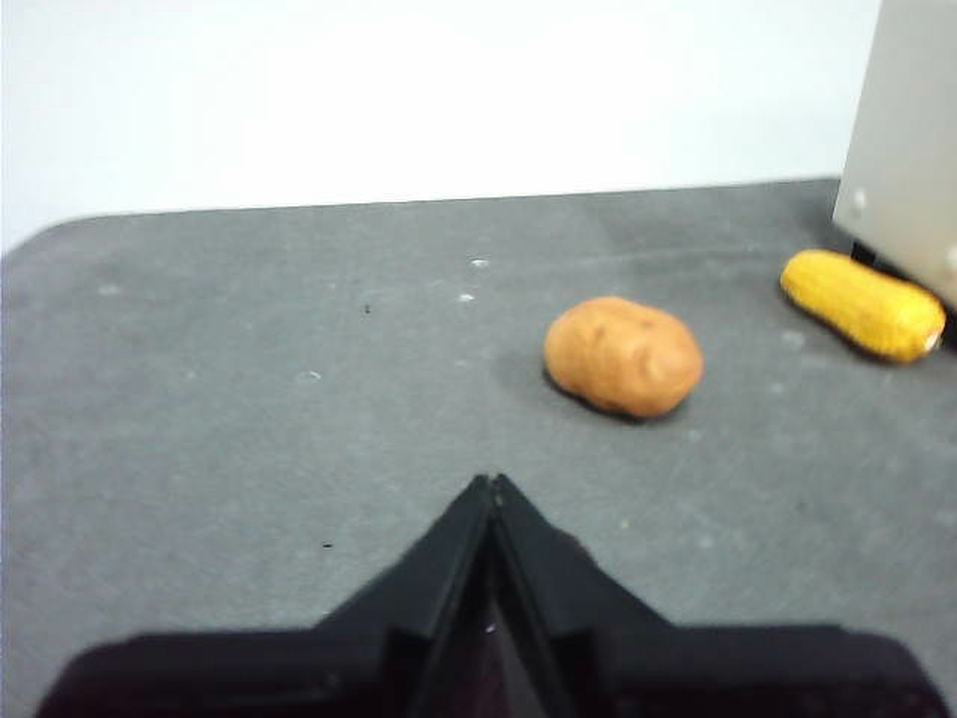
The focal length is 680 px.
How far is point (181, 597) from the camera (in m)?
0.274
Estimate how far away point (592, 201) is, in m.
0.718
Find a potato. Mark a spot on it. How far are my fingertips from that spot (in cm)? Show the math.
Where the fingertips would meet: pixel (495, 523), depth ≈ 12.3 cm
Potato: pixel (622, 355), depth ≈ 34.7 cm
Forward = object depth - fingertip depth = 34.7 - 12.3 = 22.4 cm
Right of the fingertips ≈ 6.7 cm
Down from the fingertips ≈ -3.2 cm
Distance = sqrt(forward^2 + right^2 + down^2) = sqrt(22.4^2 + 6.7^2 + (-3.2)^2) = 23.6 cm
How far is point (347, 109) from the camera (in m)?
0.687
